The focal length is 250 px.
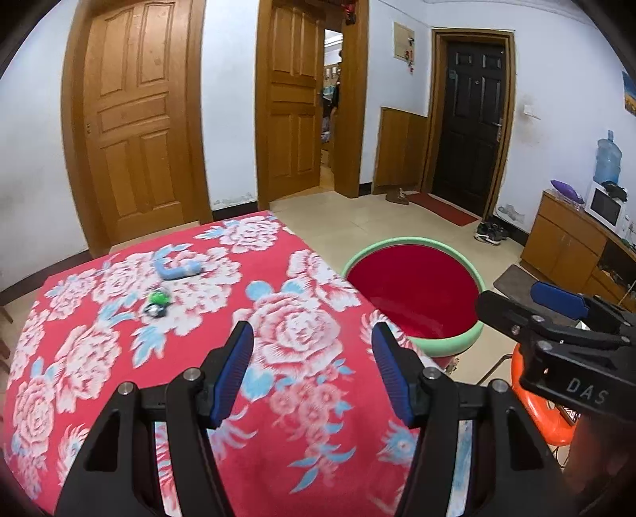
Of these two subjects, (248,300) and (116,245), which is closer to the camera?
(248,300)

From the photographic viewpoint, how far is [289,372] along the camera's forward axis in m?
0.200

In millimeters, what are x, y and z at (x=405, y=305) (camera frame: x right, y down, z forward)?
(192, 90, 489)

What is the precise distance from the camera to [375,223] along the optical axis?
174.5 centimetres

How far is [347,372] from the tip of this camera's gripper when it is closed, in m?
0.099

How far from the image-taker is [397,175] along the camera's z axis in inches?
90.42

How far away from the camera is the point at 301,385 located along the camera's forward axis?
190 millimetres

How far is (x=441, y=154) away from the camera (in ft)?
7.326

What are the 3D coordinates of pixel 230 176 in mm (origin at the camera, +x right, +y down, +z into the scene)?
(-574, -585, 1513)

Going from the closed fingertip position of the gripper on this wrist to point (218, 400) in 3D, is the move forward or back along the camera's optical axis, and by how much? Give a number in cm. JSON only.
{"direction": "back", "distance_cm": 6.5}

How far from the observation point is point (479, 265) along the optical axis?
132.7 cm

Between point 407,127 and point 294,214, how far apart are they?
1.442 meters

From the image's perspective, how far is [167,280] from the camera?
29.8 centimetres

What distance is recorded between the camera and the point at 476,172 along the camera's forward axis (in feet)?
6.349

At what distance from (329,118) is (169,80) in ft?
7.447

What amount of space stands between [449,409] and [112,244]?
2.079m

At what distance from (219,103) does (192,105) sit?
17.5 centimetres

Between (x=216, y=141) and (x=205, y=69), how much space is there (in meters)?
0.507

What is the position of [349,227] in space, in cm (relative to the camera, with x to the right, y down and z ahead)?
(24.2, -24.8, 167.9)

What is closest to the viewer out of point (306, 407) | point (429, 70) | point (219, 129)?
point (306, 407)

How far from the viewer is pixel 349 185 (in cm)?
214.8

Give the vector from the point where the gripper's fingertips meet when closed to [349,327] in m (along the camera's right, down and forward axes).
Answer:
(0.037, 0.032, 0.117)

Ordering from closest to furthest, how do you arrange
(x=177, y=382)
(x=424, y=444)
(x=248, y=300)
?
1. (x=424, y=444)
2. (x=177, y=382)
3. (x=248, y=300)

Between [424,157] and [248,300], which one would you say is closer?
[248,300]

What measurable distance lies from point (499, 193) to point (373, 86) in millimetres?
1478

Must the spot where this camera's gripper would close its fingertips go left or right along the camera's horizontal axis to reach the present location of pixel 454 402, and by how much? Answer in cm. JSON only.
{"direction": "right", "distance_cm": 4.4}

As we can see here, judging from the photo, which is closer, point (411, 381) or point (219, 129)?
point (411, 381)
